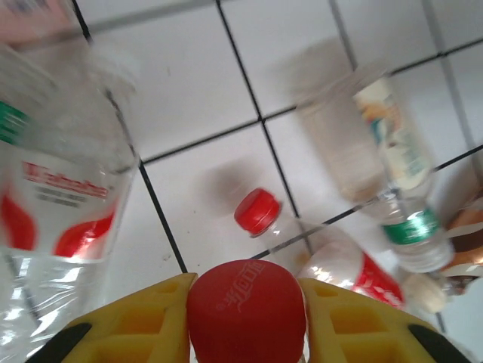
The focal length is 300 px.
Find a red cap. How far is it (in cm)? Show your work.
Position in the image: (259, 209)
Opposite edges: (241, 227), (273, 195)
Apparent size = √((273 − 241)² + (227 − 195)²) = 45 px
Physical size ≈ 2.9 cm
Distance = focal length × physical size / apparent size = 300 × 2.9 / 45 = 19.3 cm
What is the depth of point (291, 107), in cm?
24.6
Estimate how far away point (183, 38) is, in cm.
22.4
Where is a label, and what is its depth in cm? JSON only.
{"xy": [421, 224], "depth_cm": 21.9}
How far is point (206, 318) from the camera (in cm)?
7.6
